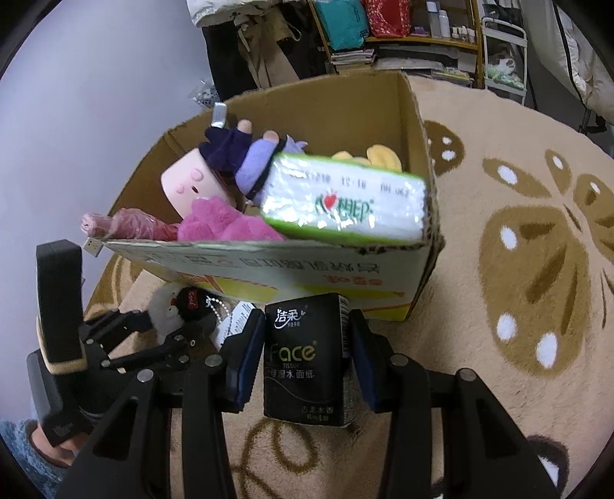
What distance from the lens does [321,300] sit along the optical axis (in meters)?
0.110

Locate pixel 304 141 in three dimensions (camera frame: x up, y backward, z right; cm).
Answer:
(10.1, -19.6, -0.2)

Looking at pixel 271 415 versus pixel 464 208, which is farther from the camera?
pixel 464 208

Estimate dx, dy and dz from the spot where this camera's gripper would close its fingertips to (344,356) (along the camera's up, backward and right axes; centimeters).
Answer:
(-0.8, 3.3, 1.6)

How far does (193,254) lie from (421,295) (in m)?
0.150

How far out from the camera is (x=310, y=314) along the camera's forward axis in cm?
11.0

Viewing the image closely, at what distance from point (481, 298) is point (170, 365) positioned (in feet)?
0.726

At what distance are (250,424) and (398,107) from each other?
10.45 inches

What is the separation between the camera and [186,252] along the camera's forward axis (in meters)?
0.102

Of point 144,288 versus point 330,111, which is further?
point 144,288

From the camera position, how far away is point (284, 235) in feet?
0.259

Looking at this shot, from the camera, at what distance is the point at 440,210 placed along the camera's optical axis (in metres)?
0.183

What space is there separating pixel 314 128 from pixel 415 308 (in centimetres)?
16.5

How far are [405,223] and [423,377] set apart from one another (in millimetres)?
51

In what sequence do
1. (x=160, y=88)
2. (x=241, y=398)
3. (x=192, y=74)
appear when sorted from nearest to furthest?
(x=241, y=398), (x=160, y=88), (x=192, y=74)

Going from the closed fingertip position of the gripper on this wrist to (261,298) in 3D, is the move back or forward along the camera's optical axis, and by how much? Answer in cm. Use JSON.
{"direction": "forward", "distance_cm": 3.4}

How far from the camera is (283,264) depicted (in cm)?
9.2

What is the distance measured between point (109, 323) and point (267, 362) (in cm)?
16.4

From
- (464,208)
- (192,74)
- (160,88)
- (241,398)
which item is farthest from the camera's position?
(192,74)

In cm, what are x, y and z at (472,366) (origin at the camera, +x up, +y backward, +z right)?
(-7.7, -11.9, 11.4)

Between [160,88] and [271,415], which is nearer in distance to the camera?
[271,415]

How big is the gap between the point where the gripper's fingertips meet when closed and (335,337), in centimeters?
3.2

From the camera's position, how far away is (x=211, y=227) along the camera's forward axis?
16.2 cm

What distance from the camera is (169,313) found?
0.174 m

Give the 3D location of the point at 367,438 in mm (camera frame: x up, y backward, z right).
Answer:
(-122, -118, 41)

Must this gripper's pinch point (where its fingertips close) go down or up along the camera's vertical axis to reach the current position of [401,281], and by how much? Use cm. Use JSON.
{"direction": "up", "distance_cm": 2.6}

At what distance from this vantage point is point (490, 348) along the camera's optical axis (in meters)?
0.120
